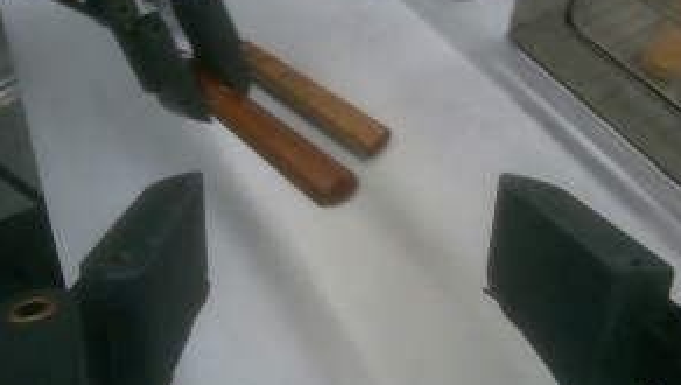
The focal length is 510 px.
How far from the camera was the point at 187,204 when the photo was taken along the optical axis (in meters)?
0.086

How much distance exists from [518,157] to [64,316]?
0.669 ft

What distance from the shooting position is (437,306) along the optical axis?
197 millimetres

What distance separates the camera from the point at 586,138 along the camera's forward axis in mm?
231

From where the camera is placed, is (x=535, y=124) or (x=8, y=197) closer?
(x=535, y=124)

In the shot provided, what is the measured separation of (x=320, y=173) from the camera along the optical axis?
14.6 centimetres

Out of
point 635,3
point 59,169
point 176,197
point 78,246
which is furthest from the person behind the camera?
point 59,169

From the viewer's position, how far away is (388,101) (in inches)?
9.86

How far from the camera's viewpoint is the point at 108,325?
0.066m

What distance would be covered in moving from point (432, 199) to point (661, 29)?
0.107m

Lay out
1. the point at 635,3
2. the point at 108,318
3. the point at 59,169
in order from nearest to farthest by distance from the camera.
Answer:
the point at 108,318 < the point at 635,3 < the point at 59,169

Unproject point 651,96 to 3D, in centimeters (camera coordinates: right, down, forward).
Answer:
(11.9, -3.7, 20.2)

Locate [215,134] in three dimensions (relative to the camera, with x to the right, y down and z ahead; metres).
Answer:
(-0.062, -0.029, 0.247)

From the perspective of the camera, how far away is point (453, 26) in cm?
27.3

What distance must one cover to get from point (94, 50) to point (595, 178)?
10.71 inches

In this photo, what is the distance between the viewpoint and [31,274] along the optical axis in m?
0.287

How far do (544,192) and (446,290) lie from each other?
0.114 meters

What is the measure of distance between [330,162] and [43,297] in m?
0.095

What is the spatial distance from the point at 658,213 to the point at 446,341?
101mm

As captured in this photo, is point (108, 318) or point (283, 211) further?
point (283, 211)

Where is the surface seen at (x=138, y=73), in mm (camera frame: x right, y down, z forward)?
(-69, -41, 167)

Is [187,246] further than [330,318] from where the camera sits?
No

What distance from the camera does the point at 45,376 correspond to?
0.053 meters
